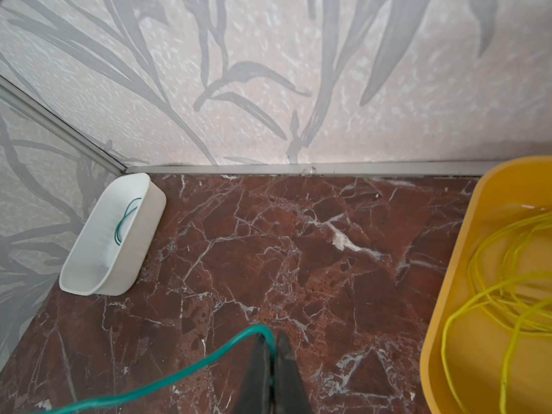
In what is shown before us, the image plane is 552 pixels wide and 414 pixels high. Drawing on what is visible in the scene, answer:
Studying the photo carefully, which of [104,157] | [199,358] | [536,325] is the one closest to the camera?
[536,325]

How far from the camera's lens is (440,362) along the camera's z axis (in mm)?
197

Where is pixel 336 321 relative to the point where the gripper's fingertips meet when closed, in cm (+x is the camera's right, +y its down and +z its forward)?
(7.8, 8.0, 19.2)

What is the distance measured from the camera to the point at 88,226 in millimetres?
503

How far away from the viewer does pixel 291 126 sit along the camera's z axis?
38.0 cm

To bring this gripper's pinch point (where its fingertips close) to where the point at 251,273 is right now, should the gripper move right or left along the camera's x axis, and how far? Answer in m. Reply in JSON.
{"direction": "left", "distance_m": 0.035}

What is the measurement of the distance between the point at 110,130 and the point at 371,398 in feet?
2.298

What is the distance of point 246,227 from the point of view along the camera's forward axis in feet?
1.333

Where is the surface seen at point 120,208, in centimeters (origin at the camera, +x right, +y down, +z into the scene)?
(-38.1, 0.4, 55.9)

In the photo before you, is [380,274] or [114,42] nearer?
[380,274]

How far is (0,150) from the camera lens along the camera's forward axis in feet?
1.693

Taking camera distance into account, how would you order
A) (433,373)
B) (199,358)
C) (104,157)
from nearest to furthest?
(433,373) → (199,358) → (104,157)

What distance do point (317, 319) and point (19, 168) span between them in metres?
0.753

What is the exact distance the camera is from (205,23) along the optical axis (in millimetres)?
280

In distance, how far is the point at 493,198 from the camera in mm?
252

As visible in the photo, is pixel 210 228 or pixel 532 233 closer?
pixel 532 233

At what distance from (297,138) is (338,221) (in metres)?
0.150

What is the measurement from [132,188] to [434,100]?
598 millimetres

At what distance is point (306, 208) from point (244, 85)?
0.641ft

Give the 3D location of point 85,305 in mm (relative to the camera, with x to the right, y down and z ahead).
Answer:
(-406, 196, 481)

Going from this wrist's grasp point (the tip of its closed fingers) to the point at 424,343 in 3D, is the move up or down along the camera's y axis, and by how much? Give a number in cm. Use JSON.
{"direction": "down", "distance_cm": 5.3}

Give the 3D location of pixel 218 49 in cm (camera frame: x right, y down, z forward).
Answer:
(-7.6, -19.2, 30.3)

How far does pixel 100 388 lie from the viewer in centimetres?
37.3

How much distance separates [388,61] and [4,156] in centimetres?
80.0

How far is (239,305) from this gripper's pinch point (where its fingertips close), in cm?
27.0

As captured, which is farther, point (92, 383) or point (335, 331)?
point (92, 383)

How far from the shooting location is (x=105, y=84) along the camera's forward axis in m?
0.424
